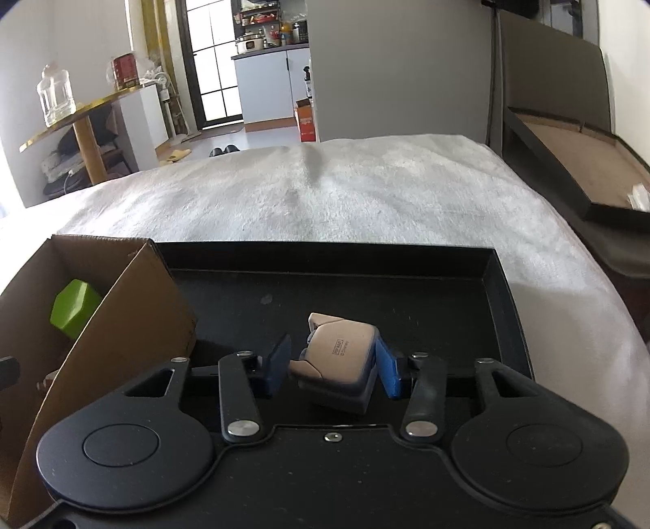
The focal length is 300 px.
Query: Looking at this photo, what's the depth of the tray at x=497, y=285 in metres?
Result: 0.192 m
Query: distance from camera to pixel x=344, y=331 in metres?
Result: 0.127 m
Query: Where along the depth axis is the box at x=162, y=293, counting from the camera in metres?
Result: 0.153 m
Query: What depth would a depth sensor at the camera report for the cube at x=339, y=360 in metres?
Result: 0.119 m
